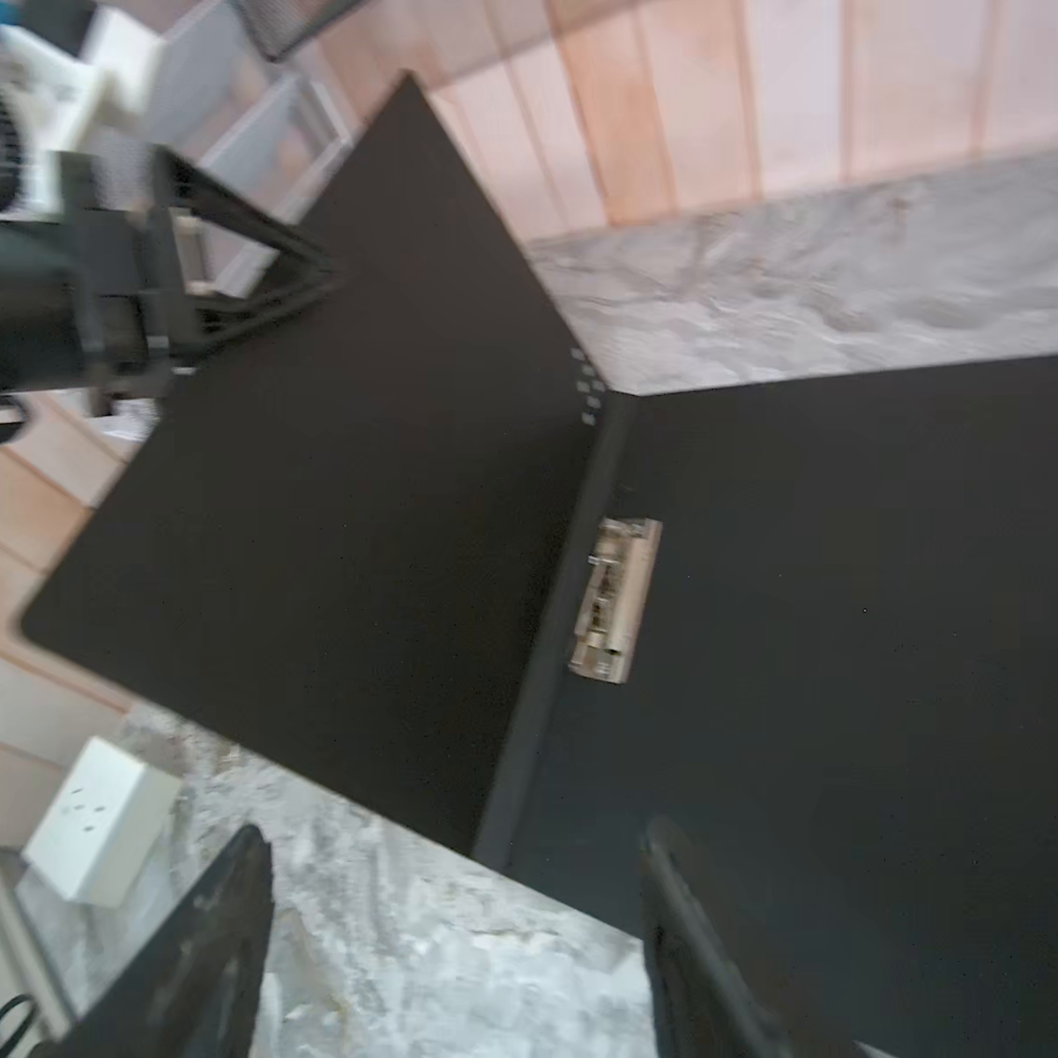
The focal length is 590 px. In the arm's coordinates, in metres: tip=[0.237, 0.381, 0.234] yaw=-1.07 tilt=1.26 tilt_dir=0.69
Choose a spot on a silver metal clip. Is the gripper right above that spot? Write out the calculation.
Silver metal clip: at (622, 556)
Where the gripper would land: (720, 996)
Error right in the image ≈ 0.005 m, ignoring height (the point only appears left of the landing spot because of the viewpoint)
Error up in the image ≈ 0.201 m
Image right, in the arm's axes = (cos(yaw), sin(yaw)) = (cos(-1.07), sin(-1.07)) = (0.480, -0.877)
Image up, in the arm's axes = (-sin(yaw), cos(yaw)) = (0.877, 0.480)
Move = error right · image right + error up · image up = 0.005 · (0.480, -0.877) + 0.201 · (0.877, 0.480) = (0.179, 0.092) m
Target = tip + move = (0.237, 0.381) + (0.179, 0.092) = (0.416, 0.473) m
Distance to move = √(0.179² + 0.092²) = 0.201 m
Lined up (within 0.02 m)? 0.201 ≥ 0.02, so no
